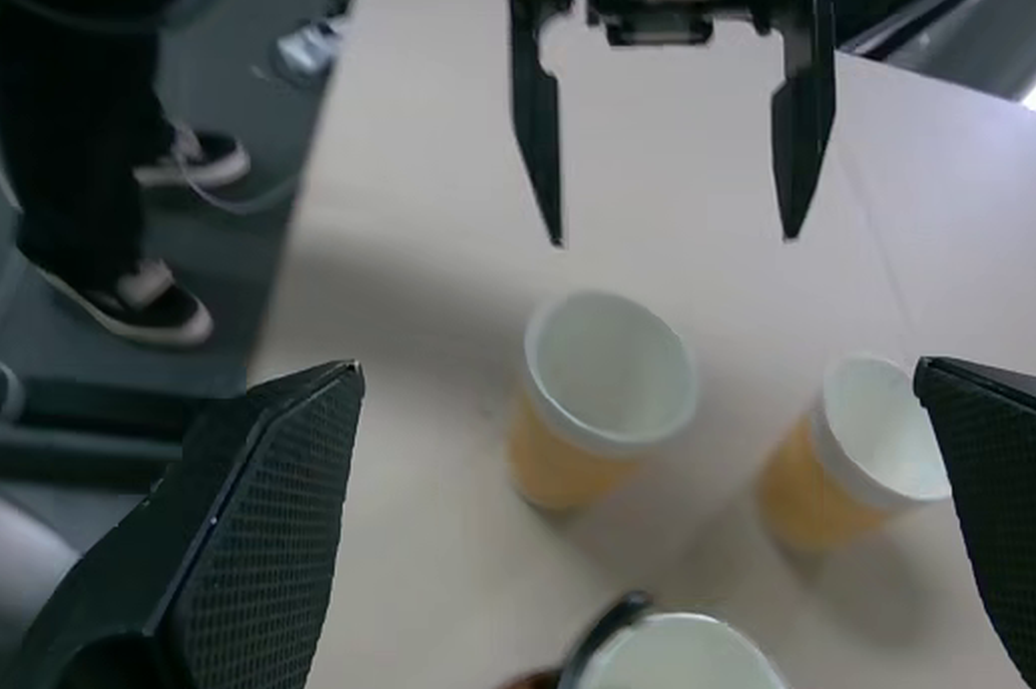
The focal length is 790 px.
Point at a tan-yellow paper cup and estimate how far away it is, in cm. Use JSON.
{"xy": [610, 373], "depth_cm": 36.5}
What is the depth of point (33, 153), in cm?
91.7
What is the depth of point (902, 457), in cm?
37.2
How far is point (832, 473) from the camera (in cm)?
34.5
